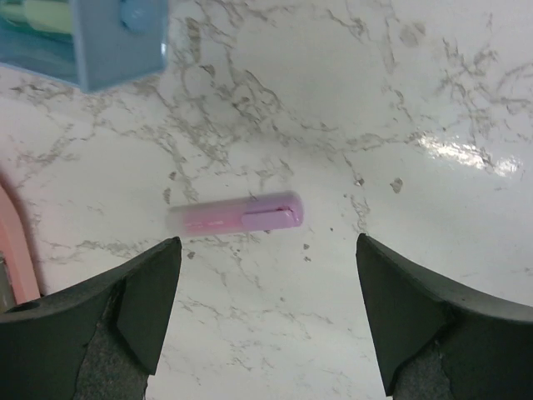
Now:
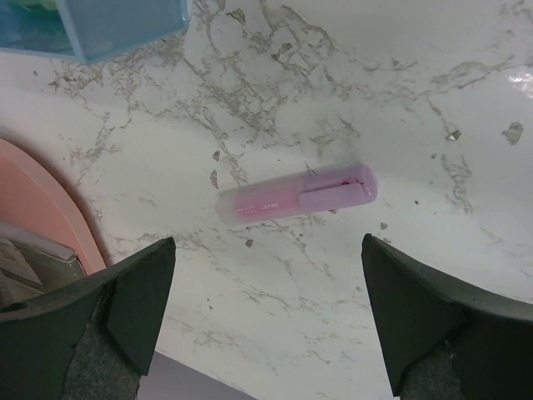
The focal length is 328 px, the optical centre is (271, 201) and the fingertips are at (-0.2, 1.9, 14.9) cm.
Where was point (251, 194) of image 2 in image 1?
[200, 212]
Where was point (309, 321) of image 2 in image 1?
[236, 329]
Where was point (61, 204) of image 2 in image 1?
[0, 205]
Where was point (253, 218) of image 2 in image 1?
[198, 233]
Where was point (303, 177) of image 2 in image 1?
[246, 202]
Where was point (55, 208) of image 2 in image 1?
out of view
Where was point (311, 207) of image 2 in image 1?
[251, 227]
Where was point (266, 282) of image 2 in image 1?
[201, 292]
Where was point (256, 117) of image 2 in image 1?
[213, 148]
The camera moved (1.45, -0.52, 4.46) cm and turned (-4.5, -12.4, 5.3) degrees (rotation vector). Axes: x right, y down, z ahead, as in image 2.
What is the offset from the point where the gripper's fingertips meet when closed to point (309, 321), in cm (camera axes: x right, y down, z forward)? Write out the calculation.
Same point in image 1: (236, 329)
Lens distortion: small
Corrected for the turn = (236, 329) rotated by (4.5, 12.4, -5.3) degrees = (318, 300)
Shift in y = 300 − 321 = -21 px
Pixels from centre = 300 − 201 = 99 px
Depth = (focal length × move down − pixels from centre × move ahead) ÷ shift = (328 × (-0.52) − 99 × 4.46) ÷ (-21) = (-170.56 − 441.54) ÷ (-21) = -612.1 ÷ (-21) = 29.1 cm
Right of the camera = (x − centre x) × depth ÷ focal length = (309 − 271) × 29.1 ÷ 328 = 3.4 cm
Down from the camera = (y − centre y) × depth ÷ focal length = (321 − 201) × 29.1 ÷ 328 = 10.6 cm
From the fingertips = (right, down, depth) − fingertips = (3.4, 10.6, 29.1) − (-0.2, 1.9, 14.9) = (3.6, 8.7, 14.2) cm
Between the fingers? no
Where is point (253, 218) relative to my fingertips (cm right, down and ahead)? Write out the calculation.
Same point in image 1: (198, 233)
Lens distortion: small
Corrected for the turn = (198, 233) rotated by (4.5, 12.4, -5.3) degrees = (272, 210)
Shift in x = 272 − 253 = 19 px
Pixels from centre = 272 − 271 = 1 px
Depth = (focal length × move right − pixels from centre × move ahead) ÷ shift = (328 × 1.45 − 1 × 4.46) ÷ 19 = (475.6 − 4.46) ÷ 19 = 471.14 ÷ 19 = 24.8 cm
Right of the camera = (x − centre x) × depth ÷ focal length = (253 − 271) × 24.8 ÷ 328 = -1.4 cm
Down from the camera = (y − centre y) × depth ÷ focal length = (218 − 201) × 24.8 ÷ 328 = 1.3 cm
From the fingertips = (right, down, depth) − fingertips = (-1.4, 1.3, 24.8) − (-0.2, 1.9, 14.9) = (-1.2, -0.6, 9.9) cm
Between the fingers? no
